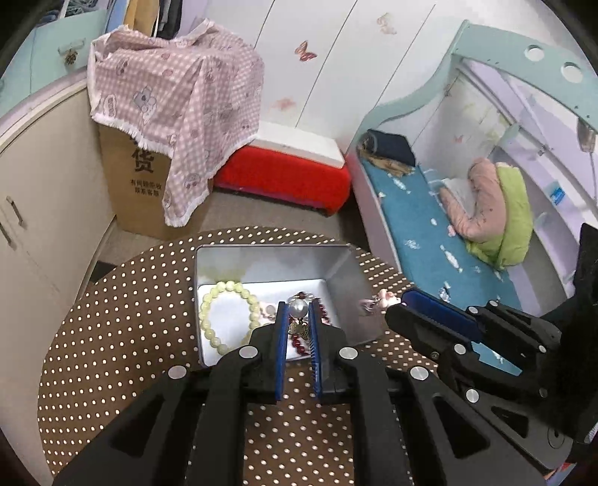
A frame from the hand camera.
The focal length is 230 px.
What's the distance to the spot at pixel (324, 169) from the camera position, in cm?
Approx. 119.7 cm.
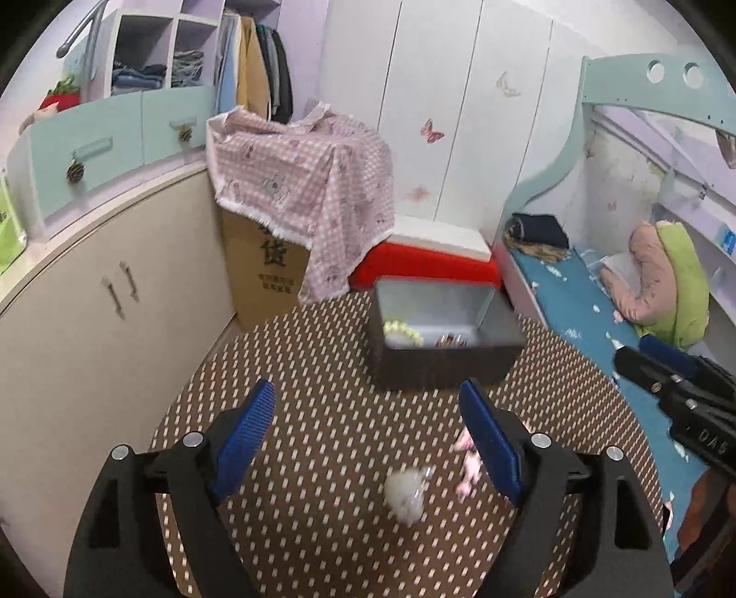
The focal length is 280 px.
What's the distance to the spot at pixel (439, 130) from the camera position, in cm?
Approx. 124.0 cm.
